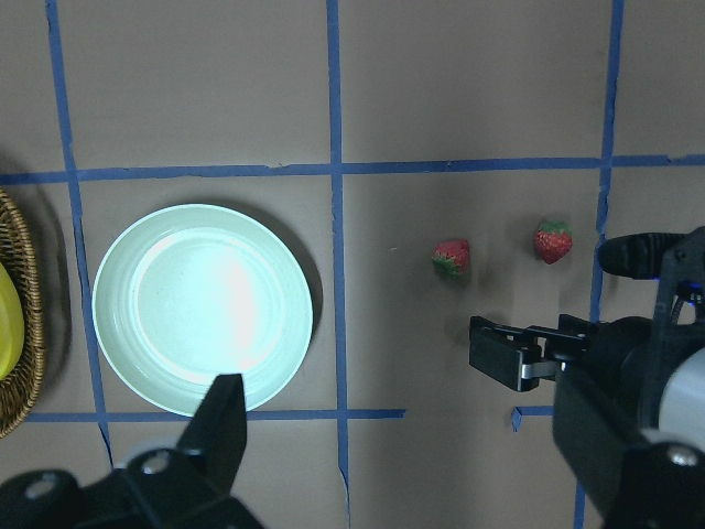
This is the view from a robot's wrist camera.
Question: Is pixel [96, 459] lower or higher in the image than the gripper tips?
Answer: Lower

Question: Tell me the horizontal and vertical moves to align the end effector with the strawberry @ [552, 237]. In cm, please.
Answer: Right: 14.4 cm; up: 0.1 cm

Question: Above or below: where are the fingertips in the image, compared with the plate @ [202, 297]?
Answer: Below

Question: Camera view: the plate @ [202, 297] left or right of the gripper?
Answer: Left

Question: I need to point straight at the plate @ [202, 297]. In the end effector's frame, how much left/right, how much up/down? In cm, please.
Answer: Left: 16.5 cm; down: 5.8 cm

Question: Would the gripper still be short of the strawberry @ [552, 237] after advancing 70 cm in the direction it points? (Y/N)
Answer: N

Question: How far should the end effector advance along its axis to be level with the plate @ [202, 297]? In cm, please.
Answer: 30.7 cm

